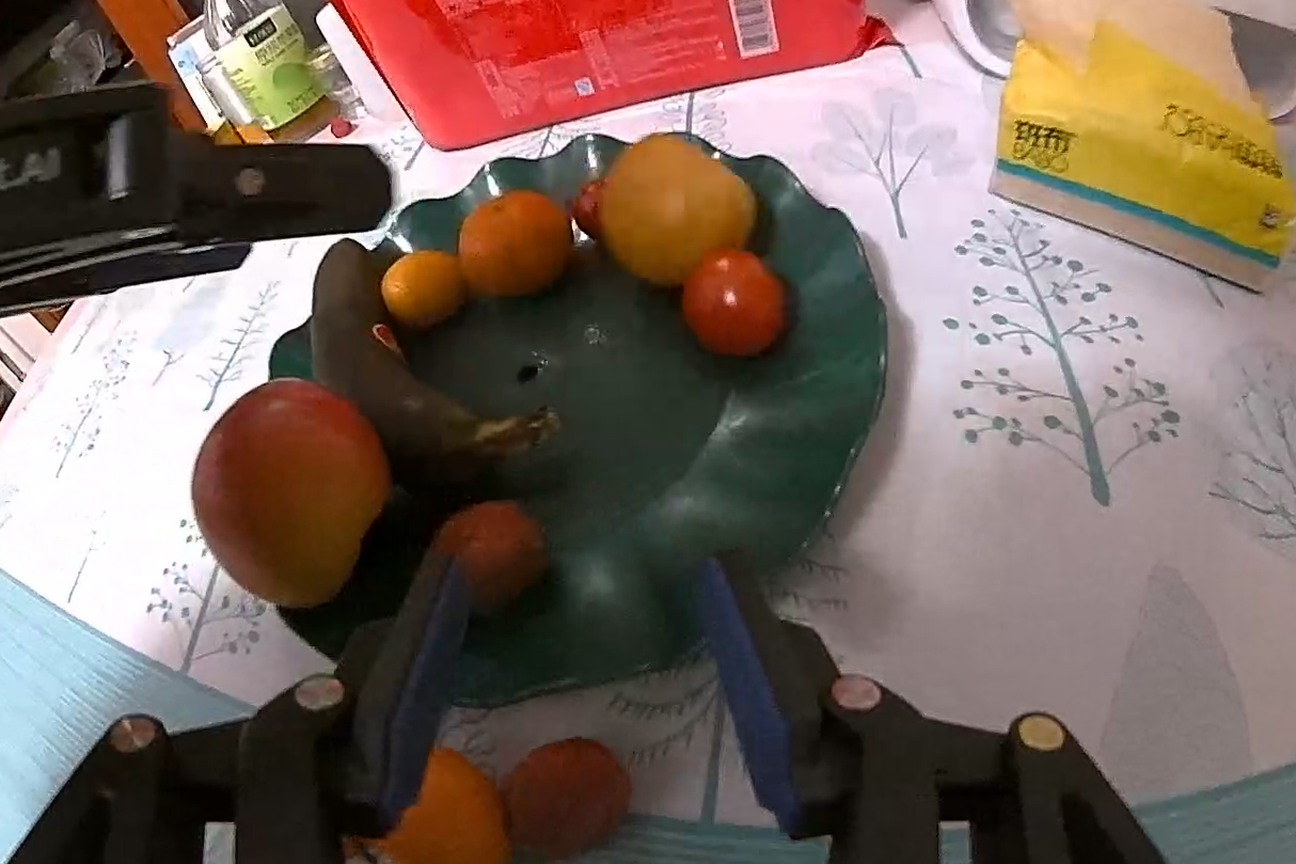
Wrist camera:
Q1. How far would I have to move to get from the dark banana seen at <436, 445> to the small yellow fruit seen at <424, 286> in a straight line?
A1. About 86mm

Q2. Ignore everything else; how wide is the small yellow fruit seen at <424, 286>?
A2. About 35mm

Q3. the dark banana seen at <436, 445> or the small yellow fruit seen at <424, 286> nearer to camera
A3. The dark banana

Q4. What is the depth value of the brown fruit seen at <567, 792>?
A4. About 130mm

